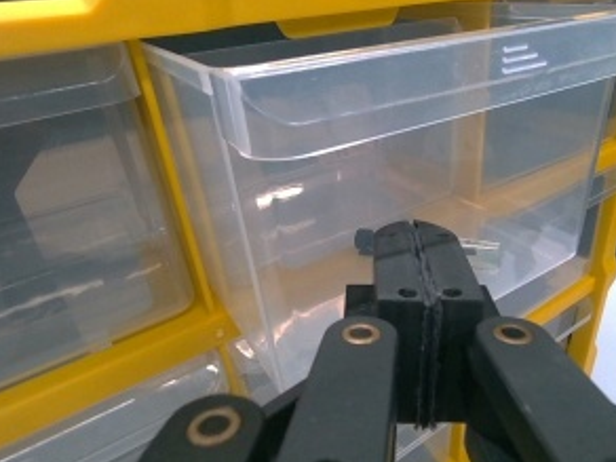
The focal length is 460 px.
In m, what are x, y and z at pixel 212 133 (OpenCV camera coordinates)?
(-0.017, -0.017, 0.083)

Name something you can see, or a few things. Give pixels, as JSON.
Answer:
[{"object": "clear drawer", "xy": [422, 140]}]

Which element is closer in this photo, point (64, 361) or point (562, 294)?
point (64, 361)

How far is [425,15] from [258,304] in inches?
4.52

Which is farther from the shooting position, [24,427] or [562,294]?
[562,294]

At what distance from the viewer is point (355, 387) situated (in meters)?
0.061

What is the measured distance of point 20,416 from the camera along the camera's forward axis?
0.133m

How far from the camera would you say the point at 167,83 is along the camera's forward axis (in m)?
0.111

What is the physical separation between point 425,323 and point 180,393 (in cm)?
10.6

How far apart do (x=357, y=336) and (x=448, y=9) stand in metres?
0.133

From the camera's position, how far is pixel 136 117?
0.404 feet

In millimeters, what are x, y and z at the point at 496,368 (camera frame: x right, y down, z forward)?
(27, 20, 63)

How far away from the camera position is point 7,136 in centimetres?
11.2

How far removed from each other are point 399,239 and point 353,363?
52 mm

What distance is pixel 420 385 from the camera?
8.3cm

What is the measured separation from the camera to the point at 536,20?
0.165m

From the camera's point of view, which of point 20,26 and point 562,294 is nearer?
point 20,26

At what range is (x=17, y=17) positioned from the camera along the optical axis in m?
0.097
